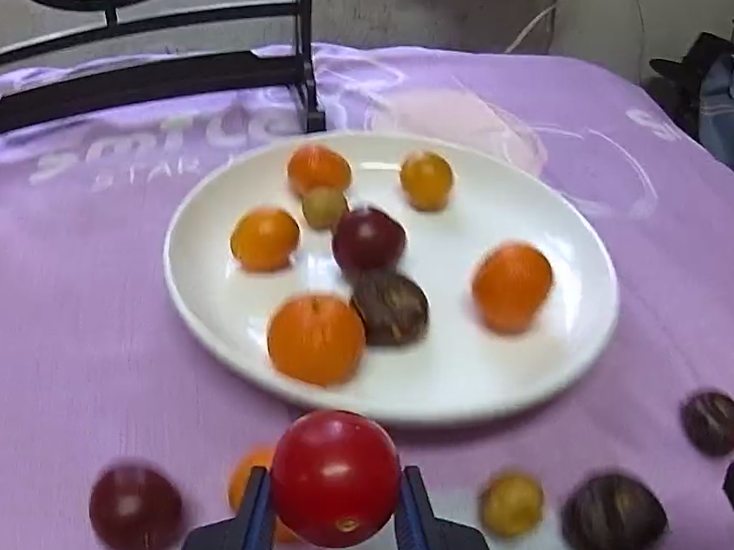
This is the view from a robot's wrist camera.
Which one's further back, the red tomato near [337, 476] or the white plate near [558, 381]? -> The white plate, it's more distant.
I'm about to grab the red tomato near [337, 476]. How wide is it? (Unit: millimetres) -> Best guess: 27 millimeters.
